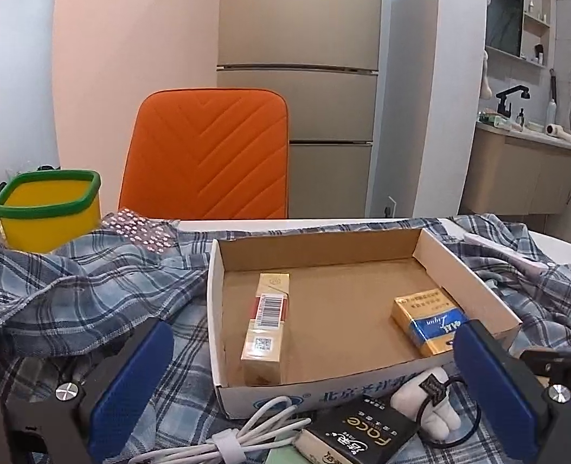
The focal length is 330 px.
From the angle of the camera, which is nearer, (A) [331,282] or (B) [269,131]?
(A) [331,282]

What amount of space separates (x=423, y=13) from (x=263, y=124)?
0.982m

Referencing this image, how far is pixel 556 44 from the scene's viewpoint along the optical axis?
1326mm

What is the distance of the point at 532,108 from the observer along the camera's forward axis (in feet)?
5.012

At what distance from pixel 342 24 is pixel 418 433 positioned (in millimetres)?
1049

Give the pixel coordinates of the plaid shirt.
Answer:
[14, 296]

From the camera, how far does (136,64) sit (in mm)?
1282

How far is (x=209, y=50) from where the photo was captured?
130.4cm

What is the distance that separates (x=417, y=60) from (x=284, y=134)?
92.1cm

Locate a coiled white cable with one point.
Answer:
(215,453)

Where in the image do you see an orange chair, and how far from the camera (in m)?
(209, 155), 0.623 m

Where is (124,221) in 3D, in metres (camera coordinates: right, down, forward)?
(-0.198, -0.011, 0.377)

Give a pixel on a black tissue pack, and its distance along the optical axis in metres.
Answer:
(350, 443), 0.143 metres

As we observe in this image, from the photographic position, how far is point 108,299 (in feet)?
0.793

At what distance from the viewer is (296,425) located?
16.7 cm

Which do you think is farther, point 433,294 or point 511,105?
point 511,105

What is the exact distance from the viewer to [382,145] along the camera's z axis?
155.8cm

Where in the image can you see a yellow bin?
(46, 210)

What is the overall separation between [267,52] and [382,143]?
85.5 cm

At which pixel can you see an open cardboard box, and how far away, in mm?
(469, 280), 282 mm

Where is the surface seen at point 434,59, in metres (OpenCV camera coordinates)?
(0.539, -0.637, 1.023)

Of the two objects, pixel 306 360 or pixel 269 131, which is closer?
pixel 306 360

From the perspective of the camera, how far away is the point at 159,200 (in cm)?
65.8
